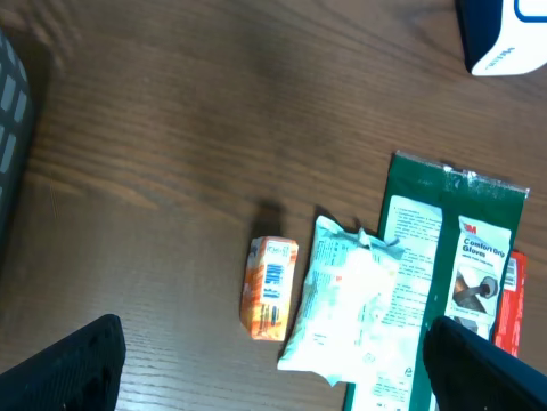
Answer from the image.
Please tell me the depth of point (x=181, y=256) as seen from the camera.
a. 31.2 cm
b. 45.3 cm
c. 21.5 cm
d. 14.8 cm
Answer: a
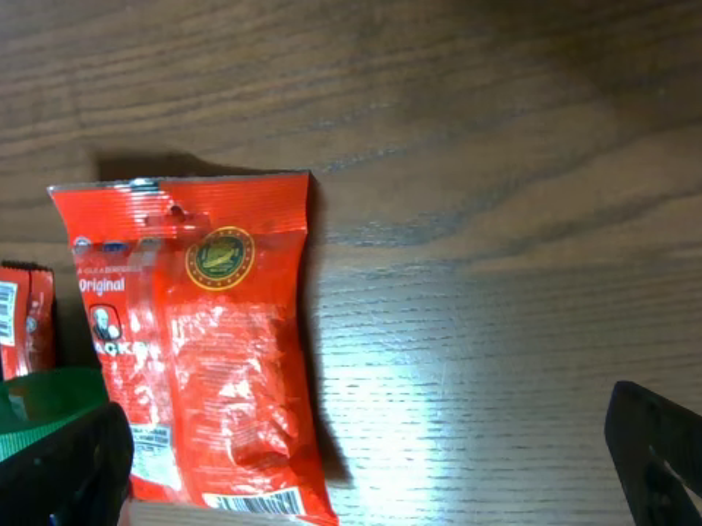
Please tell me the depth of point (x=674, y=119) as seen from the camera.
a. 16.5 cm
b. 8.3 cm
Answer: a
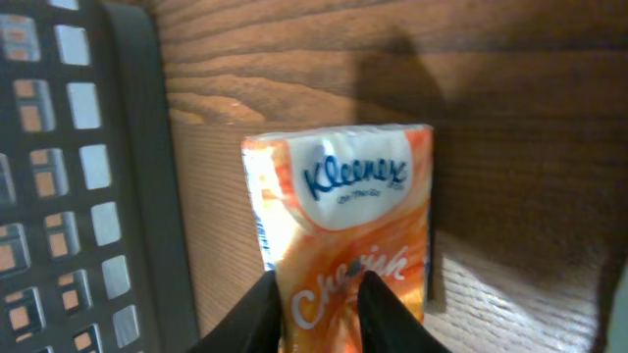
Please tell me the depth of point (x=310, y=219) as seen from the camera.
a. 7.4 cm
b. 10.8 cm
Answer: a
